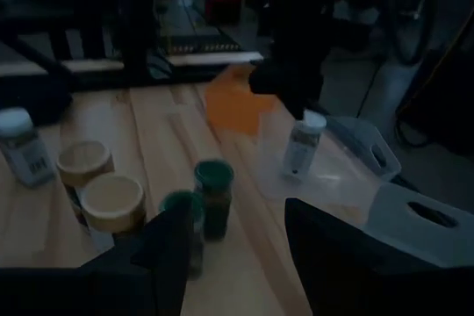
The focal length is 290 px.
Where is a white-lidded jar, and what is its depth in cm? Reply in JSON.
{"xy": [22, 145], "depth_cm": 37.5}
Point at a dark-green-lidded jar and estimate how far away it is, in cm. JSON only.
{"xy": [212, 170], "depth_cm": 32.0}
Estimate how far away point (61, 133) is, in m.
0.523
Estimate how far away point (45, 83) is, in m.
0.589
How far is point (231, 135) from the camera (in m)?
0.562
